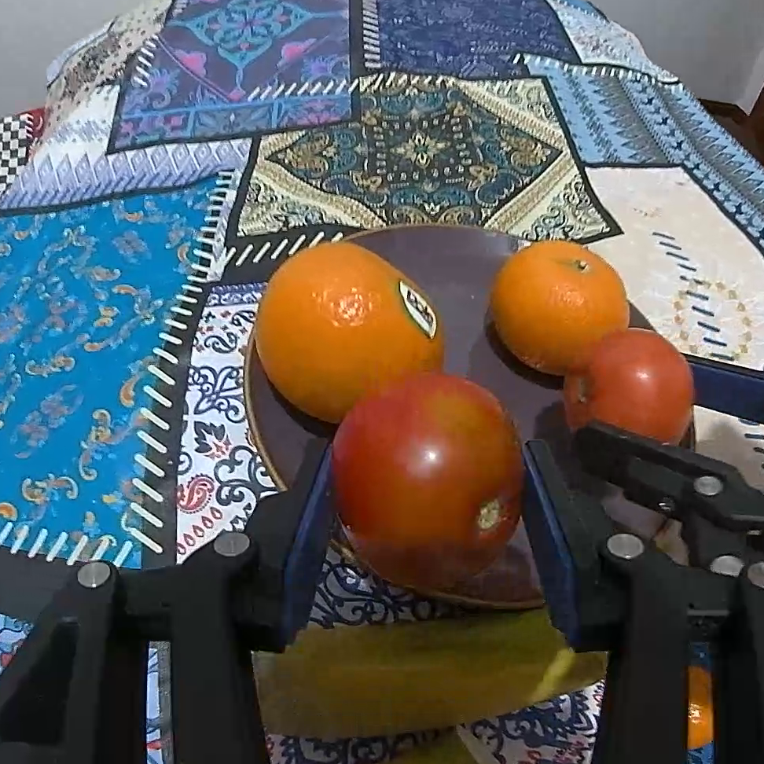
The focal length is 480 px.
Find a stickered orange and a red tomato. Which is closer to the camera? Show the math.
Stickered orange: at (343, 339), depth ≈ 14.3 cm
Red tomato: at (427, 475), depth ≈ 9.5 cm
Compare the depths: 9.5 < 14.3
Closer to the camera: red tomato
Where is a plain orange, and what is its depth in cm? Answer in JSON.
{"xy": [555, 303], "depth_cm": 19.7}
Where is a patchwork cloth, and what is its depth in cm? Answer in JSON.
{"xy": [36, 325], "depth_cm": 19.7}
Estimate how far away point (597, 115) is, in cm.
37.1
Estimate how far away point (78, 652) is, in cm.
4.3
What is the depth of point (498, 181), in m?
0.307
